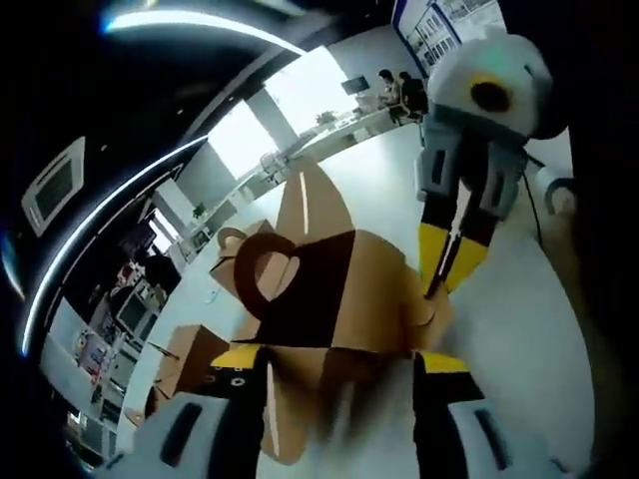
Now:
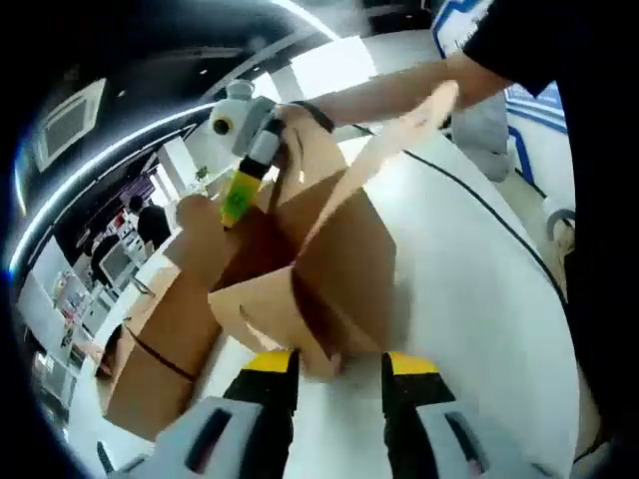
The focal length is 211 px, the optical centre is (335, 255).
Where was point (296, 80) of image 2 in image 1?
[272, 101]
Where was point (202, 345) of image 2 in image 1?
hidden
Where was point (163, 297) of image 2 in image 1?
[186, 360]
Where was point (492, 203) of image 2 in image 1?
hidden
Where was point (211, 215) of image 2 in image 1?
moved
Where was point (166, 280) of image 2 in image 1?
[186, 343]
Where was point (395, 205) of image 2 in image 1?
[390, 222]
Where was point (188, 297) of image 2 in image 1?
[209, 355]
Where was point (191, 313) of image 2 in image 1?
hidden
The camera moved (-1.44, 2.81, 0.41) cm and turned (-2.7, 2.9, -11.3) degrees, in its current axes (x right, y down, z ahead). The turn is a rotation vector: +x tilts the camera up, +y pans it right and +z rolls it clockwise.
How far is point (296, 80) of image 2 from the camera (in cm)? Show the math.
In image 1: (272, 101)
Lens distortion: too large to triangulate
Depth by eye ≈ 319.5 cm
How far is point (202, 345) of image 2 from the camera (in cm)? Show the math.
In image 1: hidden, so can't triangulate
Depth by eye ≈ 18.1 cm
